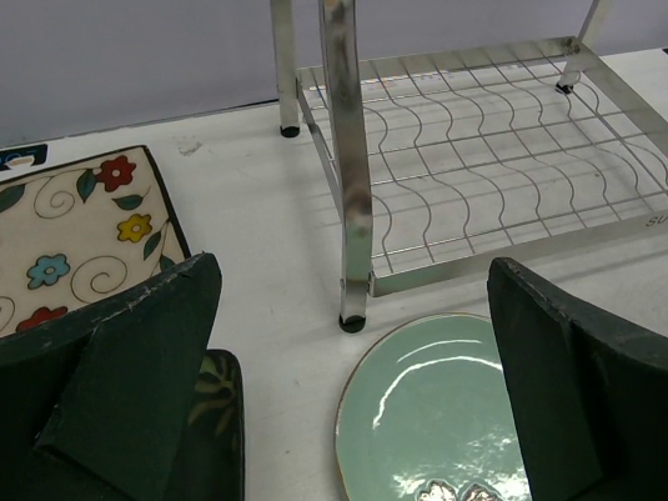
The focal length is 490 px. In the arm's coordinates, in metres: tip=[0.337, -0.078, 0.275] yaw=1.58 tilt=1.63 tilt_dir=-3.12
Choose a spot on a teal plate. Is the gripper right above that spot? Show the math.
Teal plate: at (426, 435)
Where the gripper would land: (337, 488)
Offset right in the picture ≈ 0.064 m
Offset up in the picture ≈ 0.037 m
Picture right, in the arm's axes = (cos(yaw), sin(yaw)) = (cos(1.58), sin(1.58)) = (-0.009, 1.000)
Picture up, in the arm's axes = (-sin(yaw), cos(yaw)) = (-1.000, -0.009)
Move = offset right × picture right + offset up × picture up = 0.064 × (-0.009, 1.000) + 0.037 × (-1.000, -0.009) = (-0.038, 0.064) m
Goal = tip + move = (0.337, -0.078) + (-0.038, 0.064) = (0.299, -0.014) m
Length of the move = √((-0.038)² + 0.064²) = 0.074 m
Lined up (within 0.02 m)? 0.074 ≥ 0.02, so no
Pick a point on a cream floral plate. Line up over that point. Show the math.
Cream floral plate: at (71, 233)
Where the gripper would land: (337, 488)
Offset right in the picture ≈ -0.264 m
Offset up in the picture ≈ 0.207 m
Picture right, in the arm's axes = (cos(yaw), sin(yaw)) = (cos(1.58), sin(1.58)) = (-0.009, 1.000)
Picture up, in the arm's axes = (-sin(yaw), cos(yaw)) = (-1.000, -0.009)
Move = offset right × picture right + offset up × picture up = -0.264 × (-0.009, 1.000) + 0.207 × (-1.000, -0.009) = (-0.205, -0.266) m
Goal = tip + move = (0.337, -0.078) + (-0.205, -0.266) = (0.132, -0.344) m
Length of the move = √((-0.205)² + (-0.266)²) = 0.336 m
Lined up to begin with (within 0.02 m)? 0.336 ≥ 0.02, so no
